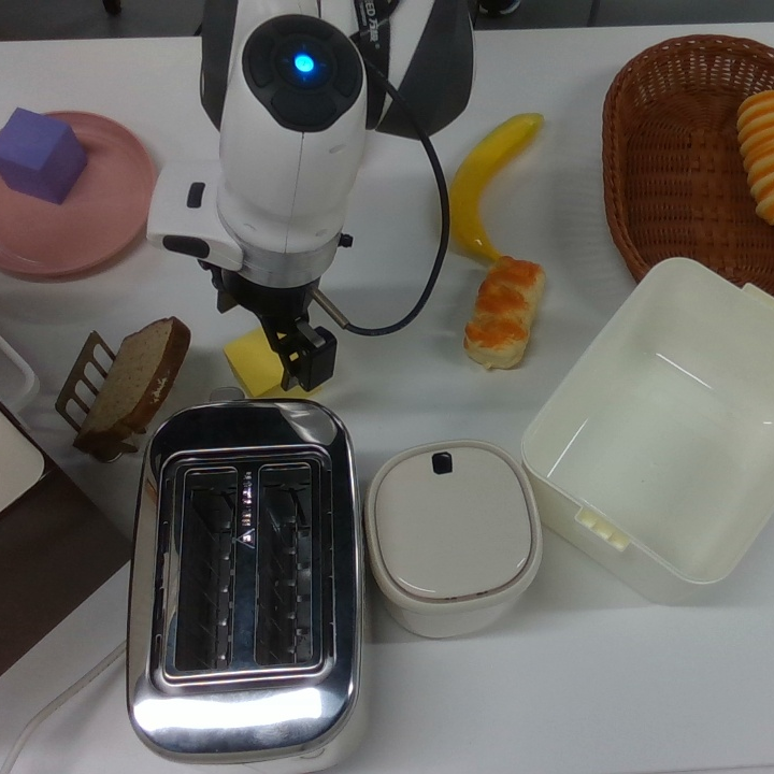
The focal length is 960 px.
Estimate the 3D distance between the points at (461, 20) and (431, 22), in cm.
2.3
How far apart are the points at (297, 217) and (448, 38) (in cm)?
15.4
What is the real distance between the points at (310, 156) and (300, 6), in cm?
9.7
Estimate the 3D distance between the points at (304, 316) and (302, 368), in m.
0.042
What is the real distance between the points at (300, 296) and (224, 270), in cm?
5.9
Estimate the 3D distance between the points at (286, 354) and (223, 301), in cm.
9.5
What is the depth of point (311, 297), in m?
0.729
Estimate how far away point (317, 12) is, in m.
0.611
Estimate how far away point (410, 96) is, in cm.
63.0
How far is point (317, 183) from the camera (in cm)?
57.4
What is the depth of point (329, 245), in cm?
65.6
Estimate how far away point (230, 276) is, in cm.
70.0
